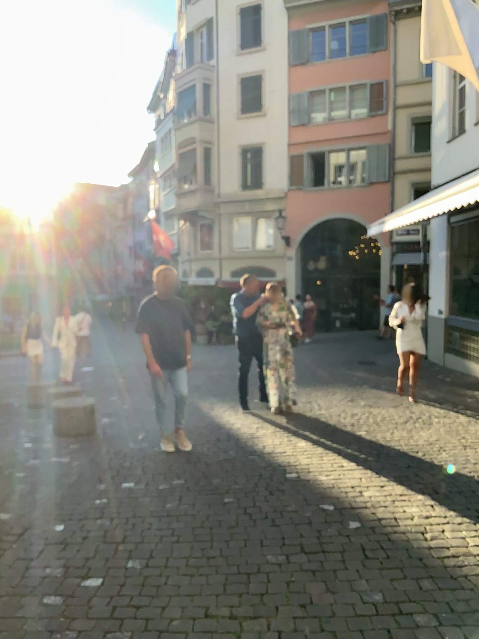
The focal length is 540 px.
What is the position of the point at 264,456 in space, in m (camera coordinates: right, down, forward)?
(0.24, 1.31, 4.90)

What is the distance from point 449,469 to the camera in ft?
14.5

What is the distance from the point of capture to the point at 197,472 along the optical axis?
14.8 feet

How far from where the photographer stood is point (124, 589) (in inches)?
105

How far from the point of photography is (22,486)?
13.5 feet

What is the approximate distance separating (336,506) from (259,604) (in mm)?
1280

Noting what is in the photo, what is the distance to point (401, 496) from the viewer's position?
3.81m

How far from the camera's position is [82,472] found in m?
4.52

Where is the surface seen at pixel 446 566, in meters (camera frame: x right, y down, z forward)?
(1.08, 1.32, 2.80)

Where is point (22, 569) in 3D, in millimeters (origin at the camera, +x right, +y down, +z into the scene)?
(-1155, 1371, 2885)

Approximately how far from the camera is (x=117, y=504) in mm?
3820

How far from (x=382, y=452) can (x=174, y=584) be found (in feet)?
9.05

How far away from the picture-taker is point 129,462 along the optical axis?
4.80 meters

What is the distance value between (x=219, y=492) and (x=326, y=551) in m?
1.22

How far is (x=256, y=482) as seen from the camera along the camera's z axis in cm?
423
